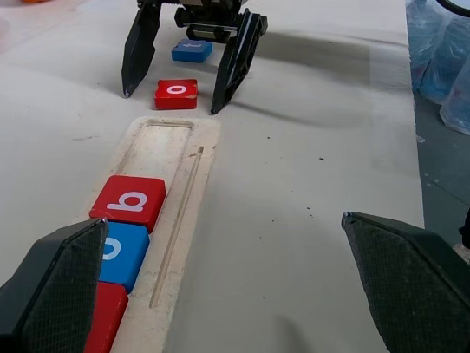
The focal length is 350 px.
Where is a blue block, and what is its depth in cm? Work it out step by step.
Location: (192, 50)
Opposite edges: (172, 49), (211, 52)
Apparent span = sqrt((211 - 172)**2 + (52 - 49)**2) = 39 px
Actual span ~ 3.6 cm
Depth = focal length * actual span / apparent span = 350 * 3.6 / 39 = 32.3 cm
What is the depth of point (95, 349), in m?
0.116
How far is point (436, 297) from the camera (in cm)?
6.5
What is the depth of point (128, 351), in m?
0.119
